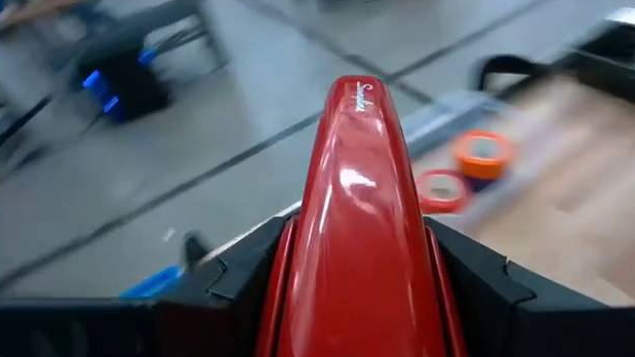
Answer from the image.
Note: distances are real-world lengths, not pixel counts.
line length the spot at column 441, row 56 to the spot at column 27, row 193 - 3.0 metres.
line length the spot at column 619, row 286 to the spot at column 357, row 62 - 2.4 metres.
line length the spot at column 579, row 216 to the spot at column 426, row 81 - 1.9 metres.
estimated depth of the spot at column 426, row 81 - 2.2 metres.
